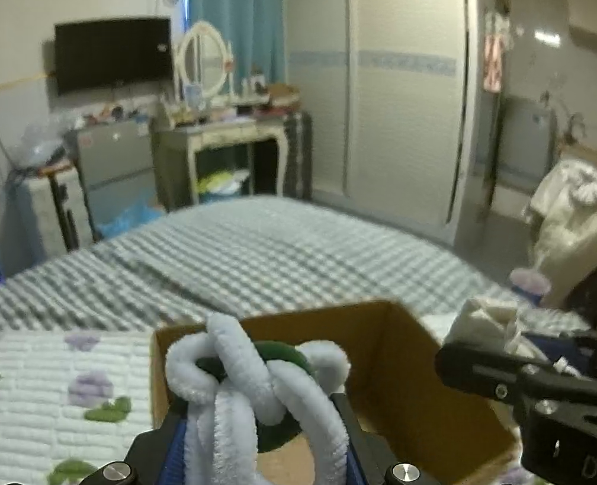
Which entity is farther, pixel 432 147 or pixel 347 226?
pixel 432 147

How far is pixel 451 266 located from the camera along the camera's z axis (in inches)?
21.99

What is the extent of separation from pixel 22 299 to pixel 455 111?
7.291 feet

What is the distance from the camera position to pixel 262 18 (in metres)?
2.361

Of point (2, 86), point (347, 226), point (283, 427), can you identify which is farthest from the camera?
point (2, 86)

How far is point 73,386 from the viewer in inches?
11.43

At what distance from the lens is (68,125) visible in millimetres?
1506

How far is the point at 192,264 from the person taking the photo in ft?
1.726

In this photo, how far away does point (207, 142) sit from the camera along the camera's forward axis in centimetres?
195.8

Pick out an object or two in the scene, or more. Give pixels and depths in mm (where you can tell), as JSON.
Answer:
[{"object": "fluffy white chenille loop toy", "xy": [262, 427]}, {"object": "white quilted mat", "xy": [37, 404], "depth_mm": 259}]

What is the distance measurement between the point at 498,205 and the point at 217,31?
8.685ft

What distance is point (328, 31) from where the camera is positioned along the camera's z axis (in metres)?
2.330

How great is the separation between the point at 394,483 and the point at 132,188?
1940 mm

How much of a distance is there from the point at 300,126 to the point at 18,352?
7.763ft

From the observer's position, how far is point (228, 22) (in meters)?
2.179

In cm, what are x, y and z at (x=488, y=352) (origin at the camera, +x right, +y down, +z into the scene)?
(7.1, 3.7, 11.7)

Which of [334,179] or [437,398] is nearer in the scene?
[437,398]

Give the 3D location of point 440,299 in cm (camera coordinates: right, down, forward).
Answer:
(20.4, 7.5, 49.0)
